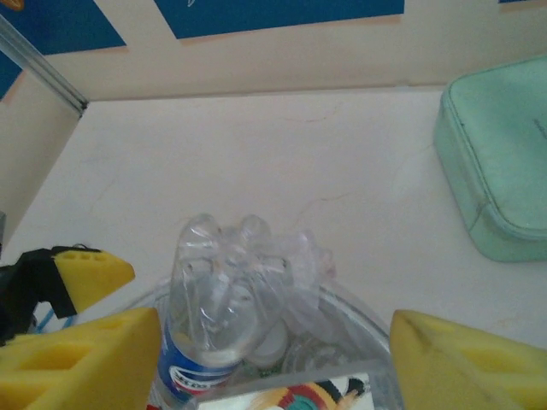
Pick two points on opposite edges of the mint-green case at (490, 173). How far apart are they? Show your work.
Real size ≈ 25.8 cm
Endpoints: (490, 69), (490, 257)
Size in pixels = 257 - 69 = 188 px
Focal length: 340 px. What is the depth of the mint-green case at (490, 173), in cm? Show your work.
Distance = focal length * real size / size in pixels = 340 * 25.8 / 188 = 46.7 cm
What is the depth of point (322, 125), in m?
0.62
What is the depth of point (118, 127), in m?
0.78
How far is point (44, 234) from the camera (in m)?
0.69
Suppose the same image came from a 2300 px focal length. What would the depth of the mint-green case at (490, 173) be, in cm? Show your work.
Distance = focal length * real size / size in pixels = 2300 * 25.8 / 188 = 315.6 cm
